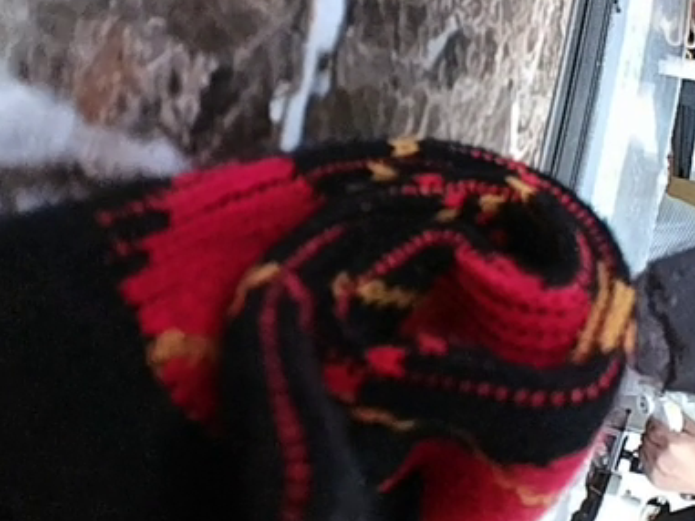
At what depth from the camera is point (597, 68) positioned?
18.3 centimetres

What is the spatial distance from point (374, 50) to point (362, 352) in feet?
0.122

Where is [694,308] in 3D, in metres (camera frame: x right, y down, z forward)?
(0.049, 0.007, 0.080)

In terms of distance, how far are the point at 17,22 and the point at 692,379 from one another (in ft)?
0.294

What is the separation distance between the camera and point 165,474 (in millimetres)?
49

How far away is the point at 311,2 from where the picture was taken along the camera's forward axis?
0.058 metres

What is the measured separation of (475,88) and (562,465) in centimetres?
6.6

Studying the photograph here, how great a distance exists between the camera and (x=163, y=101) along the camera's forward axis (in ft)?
0.152

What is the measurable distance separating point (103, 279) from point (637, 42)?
0.236 meters

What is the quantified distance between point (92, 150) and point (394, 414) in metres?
0.032

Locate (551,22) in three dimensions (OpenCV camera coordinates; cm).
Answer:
(4.5, -5.4, 12.9)

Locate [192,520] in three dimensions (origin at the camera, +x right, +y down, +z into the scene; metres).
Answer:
(-0.014, 0.023, 0.051)

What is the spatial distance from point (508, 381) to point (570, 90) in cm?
13.0

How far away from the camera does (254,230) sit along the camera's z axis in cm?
5.2

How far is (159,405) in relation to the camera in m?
0.049

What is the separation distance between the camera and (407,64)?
78mm

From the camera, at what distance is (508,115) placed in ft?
0.381

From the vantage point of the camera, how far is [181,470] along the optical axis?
1.97 inches
